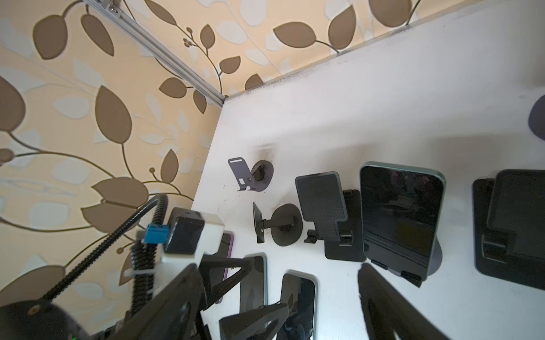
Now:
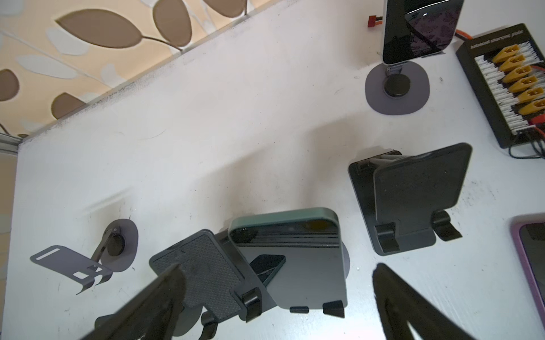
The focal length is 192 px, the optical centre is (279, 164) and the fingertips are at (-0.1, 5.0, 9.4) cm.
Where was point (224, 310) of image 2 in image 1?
[325, 232]
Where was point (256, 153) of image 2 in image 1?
[377, 144]
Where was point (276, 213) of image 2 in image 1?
[397, 166]
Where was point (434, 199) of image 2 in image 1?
out of view
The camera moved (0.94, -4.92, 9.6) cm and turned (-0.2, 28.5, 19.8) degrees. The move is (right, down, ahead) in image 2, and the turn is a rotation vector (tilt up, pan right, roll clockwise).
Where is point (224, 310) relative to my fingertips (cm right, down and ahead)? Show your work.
Match in image 1: (325, 232)
Lens distortion: small
With the camera's turn undone = (325, 232) rotated by (0.2, -28.5, -19.8) degrees = (250, 227)
Disparity in y = 227 - 310 = -83 px
Pixels from centre = 227 - 164 = 63 px
Depth = (focal length * move down - pixels from centre * move ahead) / disparity = (192 * (-4.92) - 63 * 9.6) / (-83) = (-944.64 - 604.8) / (-83) = -1549.44 / (-83) = 18.7 cm
Right of the camera: about -5.4 cm
Down from the camera: about 13.4 cm
Offset = (right, down, depth) - fingertips = (-5.4, 13.4, 18.7) - (-0.1, 5.0, 9.4) = (-5.3, 8.4, 9.3) cm
Between the fingers? no
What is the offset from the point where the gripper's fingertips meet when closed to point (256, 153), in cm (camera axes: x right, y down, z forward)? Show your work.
Match in image 1: (377, 144)
Lens distortion: small
With the camera's turn undone = (377, 144) rotated by (0.2, -28.5, -19.8) degrees = (265, 132)
Disparity in y = 132 - 153 = -21 px
Pixels from centre = 132 - 164 = -32 px
Depth = (focal length * move down - pixels from centre * move ahead) / disparity = (192 * (-4.92) - (-32) * 9.6) / (-21) = (-944.64 - (-307.2)) / (-21) = -637.44 / (-21) = 30.4 cm
Right of the camera = (x - centre x) * depth / focal length = (256 - 279) * 30.4 / 192 = -3.6 cm
Down from the camera = (y - centre y) * depth / focal length = (153 - 164) * 30.4 / 192 = -1.7 cm
Offset = (right, down, depth) - fingertips = (-3.6, -1.7, 30.4) - (-0.1, 5.0, 9.4) = (-3.5, -6.7, 21.0) cm
Between the fingers? no
